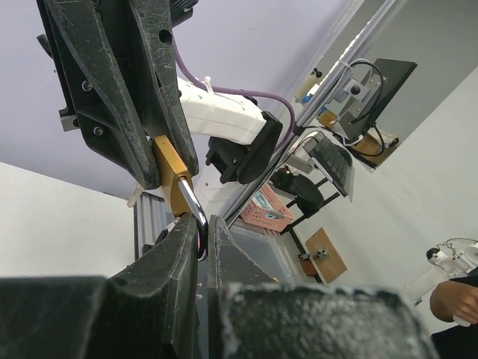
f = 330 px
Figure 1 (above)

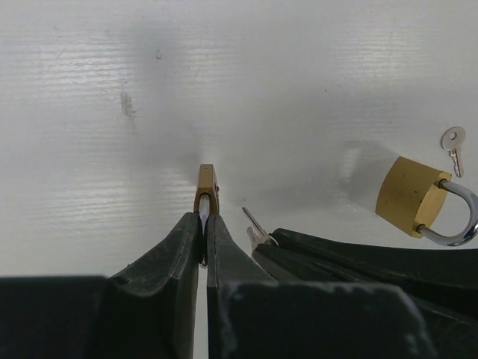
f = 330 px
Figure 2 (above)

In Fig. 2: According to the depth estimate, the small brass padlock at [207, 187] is 6.1 in from the camera.
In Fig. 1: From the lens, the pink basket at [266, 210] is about 46.9 in away.
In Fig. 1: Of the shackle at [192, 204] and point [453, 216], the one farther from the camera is point [453, 216].
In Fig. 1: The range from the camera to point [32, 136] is 29.5 in.
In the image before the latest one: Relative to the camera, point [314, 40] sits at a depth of 34.6 in.
